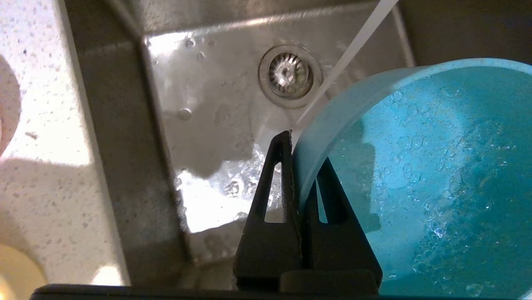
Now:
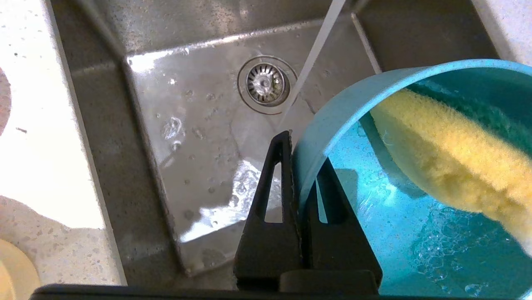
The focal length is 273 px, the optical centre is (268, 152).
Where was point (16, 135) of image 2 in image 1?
[26, 141]
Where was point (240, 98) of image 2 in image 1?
[259, 88]
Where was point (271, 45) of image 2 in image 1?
[297, 31]
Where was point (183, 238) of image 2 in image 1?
[192, 228]
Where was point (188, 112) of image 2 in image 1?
[205, 98]
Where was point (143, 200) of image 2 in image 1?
[154, 195]
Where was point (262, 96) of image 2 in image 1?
[283, 86]
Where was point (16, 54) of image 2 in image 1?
[24, 52]
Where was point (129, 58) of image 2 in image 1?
[146, 39]
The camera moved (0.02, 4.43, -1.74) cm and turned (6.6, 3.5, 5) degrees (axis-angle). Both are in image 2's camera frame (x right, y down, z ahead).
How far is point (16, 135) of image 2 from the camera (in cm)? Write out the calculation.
Match in image 1: (26, 141)
Lens distortion: small
Without the rotation = (26, 141) rotated by (-6.6, -3.5, -5) degrees = (-6, 196)
Shift in y = 196 − 135 = 61 px
Pixels from centre = 196 − 152 = 44 px
Depth = (focal length × move down − pixels from centre × move ahead) ÷ shift = (273 × 4.43 − 44 × (-1.74)) ÷ 61 = (1209.39 − (-76.56)) ÷ 61 = 1285.95 ÷ 61 = 21.1 cm
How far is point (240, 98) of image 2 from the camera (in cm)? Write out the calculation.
Match in image 1: (259, 88)
Lens distortion: small
Without the rotation = (259, 88) rotated by (-6.6, -3.5, -5) degrees = (238, 122)
Shift in y = 122 − 98 = 24 px
Pixels from centre = 122 − 152 = -30 px
Depth = (focal length × move down − pixels from centre × move ahead) ÷ shift = (273 × 4.43 − (-30) × (-1.74)) ÷ 24 = (1209.39 − 52.2) ÷ 24 = 1157.19 ÷ 24 = 48.2 cm
